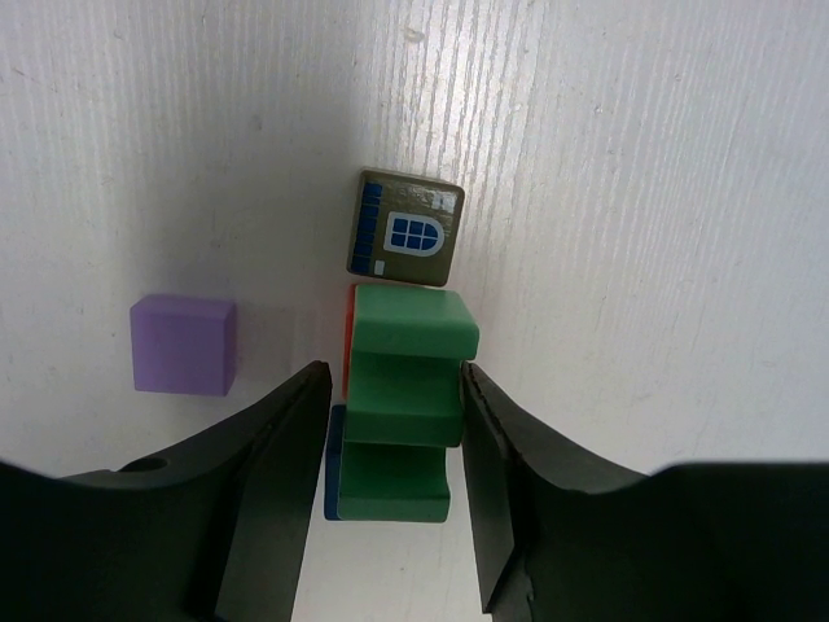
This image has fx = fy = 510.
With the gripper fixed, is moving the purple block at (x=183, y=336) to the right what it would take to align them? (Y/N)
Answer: Y
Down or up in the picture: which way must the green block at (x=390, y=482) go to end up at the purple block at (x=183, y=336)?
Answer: up
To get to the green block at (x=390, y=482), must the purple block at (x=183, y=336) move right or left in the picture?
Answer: right
